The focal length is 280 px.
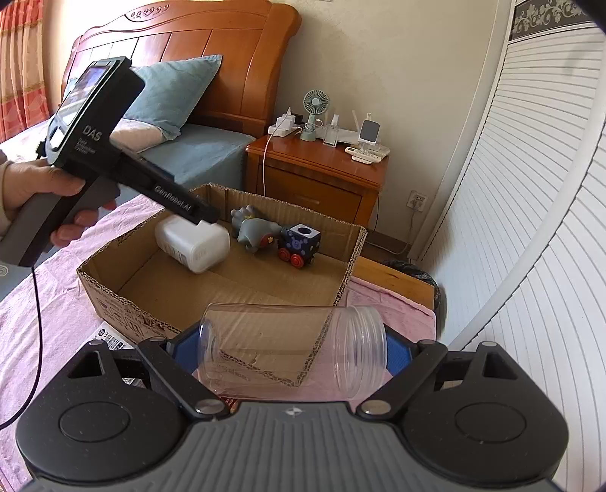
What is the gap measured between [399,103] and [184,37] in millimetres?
1036

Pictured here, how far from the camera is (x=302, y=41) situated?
949 mm

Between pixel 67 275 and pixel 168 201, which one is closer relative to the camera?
pixel 168 201

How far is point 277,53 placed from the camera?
0.883 m

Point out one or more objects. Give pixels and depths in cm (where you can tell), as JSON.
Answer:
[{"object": "bed cover", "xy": [57, 322], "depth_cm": 25.9}, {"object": "cardboard box", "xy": [212, 299]}, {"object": "toy animal", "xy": [254, 231], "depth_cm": 36.8}, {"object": "nightstand", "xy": [322, 178], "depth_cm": 90.3}, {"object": "white container", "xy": [193, 242], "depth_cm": 32.1}, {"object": "toy train", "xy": [299, 246], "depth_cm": 36.1}]

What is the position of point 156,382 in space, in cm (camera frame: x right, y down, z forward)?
(-3.8, 3.4, 6.7)

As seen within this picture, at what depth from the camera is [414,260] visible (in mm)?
1371

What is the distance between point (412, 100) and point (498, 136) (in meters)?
0.418

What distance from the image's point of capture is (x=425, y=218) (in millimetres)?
1245

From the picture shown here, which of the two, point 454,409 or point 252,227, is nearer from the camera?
point 454,409

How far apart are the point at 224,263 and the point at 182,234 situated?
2.73 inches

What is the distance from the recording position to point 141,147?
81.9 centimetres

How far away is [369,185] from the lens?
855mm

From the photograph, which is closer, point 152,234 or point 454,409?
point 454,409

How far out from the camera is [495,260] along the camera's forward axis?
583mm

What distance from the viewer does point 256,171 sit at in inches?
38.09

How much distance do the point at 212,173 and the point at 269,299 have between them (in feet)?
2.113

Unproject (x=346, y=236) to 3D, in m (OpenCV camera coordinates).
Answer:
(0.074, -0.032, 0.382)
